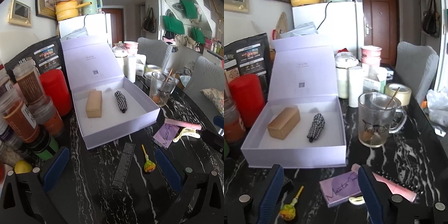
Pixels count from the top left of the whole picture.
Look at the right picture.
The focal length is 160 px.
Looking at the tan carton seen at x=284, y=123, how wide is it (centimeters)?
My estimate is 5.7 cm.
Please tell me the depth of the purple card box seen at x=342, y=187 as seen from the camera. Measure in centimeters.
Approximately 26.0 cm.
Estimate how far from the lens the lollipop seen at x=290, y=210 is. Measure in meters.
I'd say 0.222 m.
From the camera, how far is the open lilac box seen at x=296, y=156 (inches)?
The open lilac box seen at x=296, y=156 sits about 11.9 in away.
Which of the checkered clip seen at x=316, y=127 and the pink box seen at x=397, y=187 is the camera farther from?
The checkered clip is farther.
